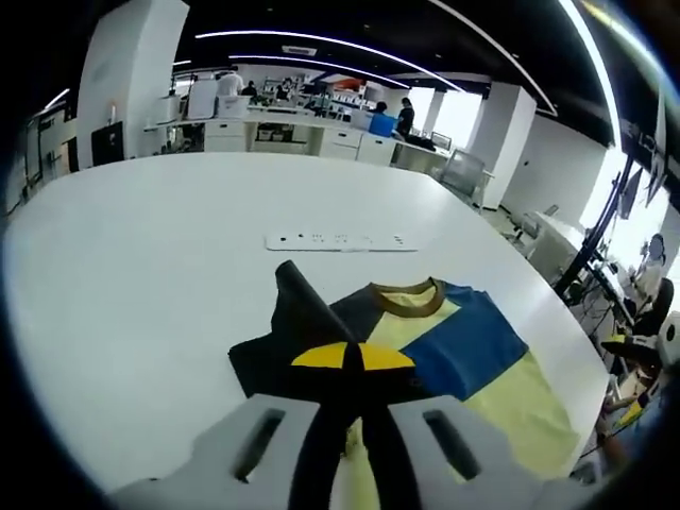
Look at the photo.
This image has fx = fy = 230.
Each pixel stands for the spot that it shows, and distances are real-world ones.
Question: How far are the spot at column 395, row 260 and the spot at column 437, row 390 from each other? Round it.
Answer: around 24 centimetres

Question: distance from camera to the spot at column 395, row 260? Round it.
Answer: around 40 centimetres

Question: From this vantage point, how far off is the spot at column 528, row 176? Round it.
Answer: around 328 centimetres

Question: What's the camera depth reading for the spot at column 531, row 158? Round it.
Answer: around 312 centimetres

